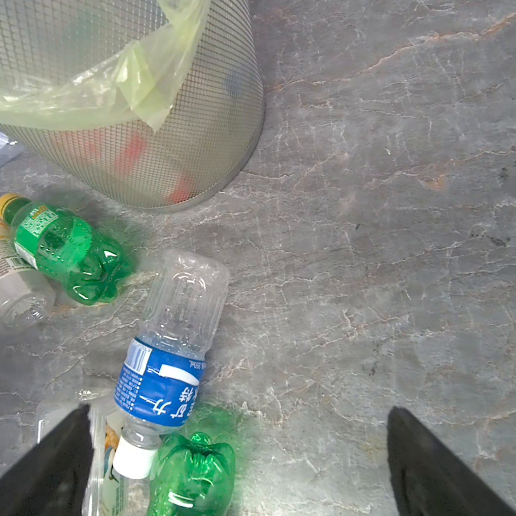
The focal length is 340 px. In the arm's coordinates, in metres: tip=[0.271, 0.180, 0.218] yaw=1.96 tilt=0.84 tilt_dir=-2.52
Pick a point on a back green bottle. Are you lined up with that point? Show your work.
Back green bottle: at (58, 243)
Where the gripper would land if lowered straight down: (296, 384)
Error right in the image ≈ -0.202 m
Error up in the image ≈ 0.113 m
Image right, in the arm's axes = (cos(yaw), sin(yaw)) = (cos(1.96), sin(1.96)) = (-0.379, 0.925)
Image up, in the arm's axes = (-sin(yaw), cos(yaw)) = (-0.925, -0.379)
Move = error right × image right + error up × image up = -0.202 × (-0.379, 0.925) + 0.113 × (-0.925, -0.379) = (-0.028, -0.230) m
New position = tip + move = (0.271, 0.180) + (-0.028, -0.230) = (0.243, -0.050) m
Length of the move = √((-0.028)² + (-0.230)²) = 0.232 m
Lined up (within 0.02 m)? 0.232 ≥ 0.02, so no
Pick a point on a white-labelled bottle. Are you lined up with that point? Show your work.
White-labelled bottle: at (11, 289)
Where the gripper would land if lowered straight down: (296, 384)
Error right in the image ≈ -0.252 m
Error up in the image ≈ 0.077 m
Image right, in the arm's axes = (cos(yaw), sin(yaw)) = (cos(1.96), sin(1.96)) = (-0.379, 0.925)
Image up, in the arm's axes = (-sin(yaw), cos(yaw)) = (-0.925, -0.379)
Move = error right × image right + error up × image up = -0.252 × (-0.379, 0.925) + 0.077 × (-0.925, -0.379) = (0.024, -0.262) m
New position = tip + move = (0.271, 0.180) + (0.024, -0.262) = (0.295, -0.082) m
Length of the move = √(0.024² + (-0.262)²) = 0.263 m
Lined up (within 0.02 m)? 0.263 ≥ 0.02, so no
